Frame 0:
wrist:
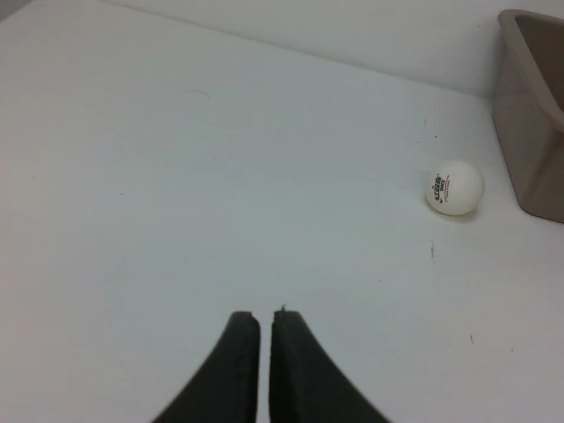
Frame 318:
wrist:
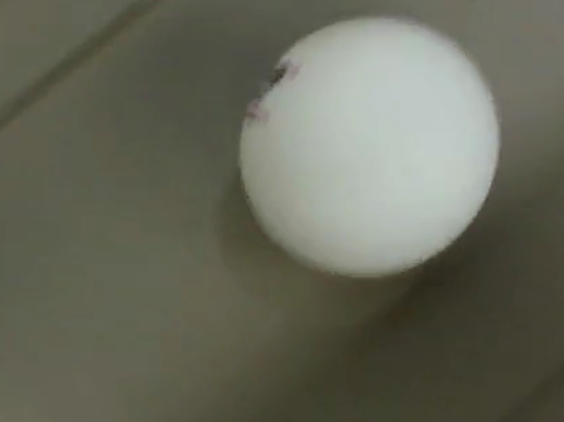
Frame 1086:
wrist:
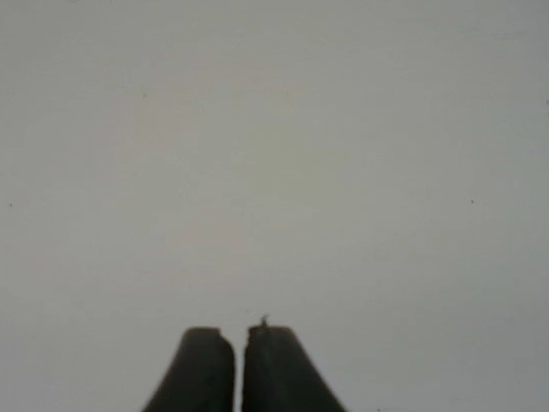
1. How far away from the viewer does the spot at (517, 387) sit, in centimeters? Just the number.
27.0
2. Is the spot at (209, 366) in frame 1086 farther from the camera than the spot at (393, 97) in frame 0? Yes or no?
no
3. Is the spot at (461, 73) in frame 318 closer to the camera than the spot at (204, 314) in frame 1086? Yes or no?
yes
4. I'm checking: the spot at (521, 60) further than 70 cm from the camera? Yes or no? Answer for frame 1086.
no
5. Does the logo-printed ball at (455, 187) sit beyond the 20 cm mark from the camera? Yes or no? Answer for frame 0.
yes
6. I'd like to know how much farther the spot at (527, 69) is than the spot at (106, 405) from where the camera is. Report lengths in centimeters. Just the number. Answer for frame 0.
16.4
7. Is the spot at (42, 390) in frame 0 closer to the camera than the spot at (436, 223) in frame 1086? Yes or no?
yes
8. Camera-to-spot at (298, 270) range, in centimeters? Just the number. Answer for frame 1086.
30.9
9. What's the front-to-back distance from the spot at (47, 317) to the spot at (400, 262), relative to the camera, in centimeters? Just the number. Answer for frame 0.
8.7
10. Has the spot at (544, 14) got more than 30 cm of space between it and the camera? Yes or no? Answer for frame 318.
no
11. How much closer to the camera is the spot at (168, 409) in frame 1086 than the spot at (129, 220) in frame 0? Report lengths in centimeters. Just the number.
22.9
